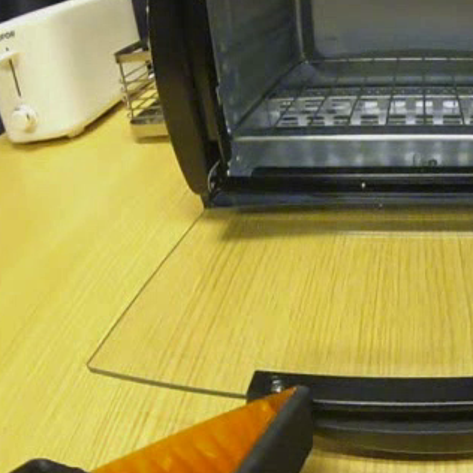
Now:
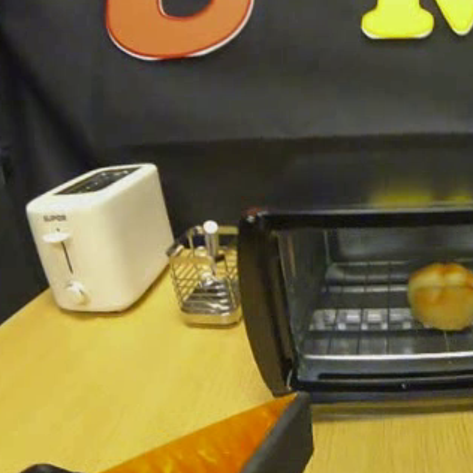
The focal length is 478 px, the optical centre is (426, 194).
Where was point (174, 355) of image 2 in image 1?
[120, 178]
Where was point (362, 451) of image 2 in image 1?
[300, 277]
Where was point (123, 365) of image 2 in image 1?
[54, 192]
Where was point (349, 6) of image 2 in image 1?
out of view
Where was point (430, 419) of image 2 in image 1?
[396, 236]
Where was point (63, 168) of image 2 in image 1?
hidden
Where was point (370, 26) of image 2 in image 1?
out of view
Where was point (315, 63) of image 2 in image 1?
out of view
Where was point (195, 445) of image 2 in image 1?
on the gripper
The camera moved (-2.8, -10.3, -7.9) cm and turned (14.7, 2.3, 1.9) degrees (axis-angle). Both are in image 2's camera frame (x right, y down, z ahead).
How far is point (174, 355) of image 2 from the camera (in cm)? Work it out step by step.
Match in image 1: (120, 178)
Lens distortion: too large to triangulate
Estimated depth ≈ 39.4 cm
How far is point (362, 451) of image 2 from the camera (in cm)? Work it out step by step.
Match in image 1: (300, 277)
Lens distortion: too large to triangulate
Estimated depth ≈ 29.5 cm
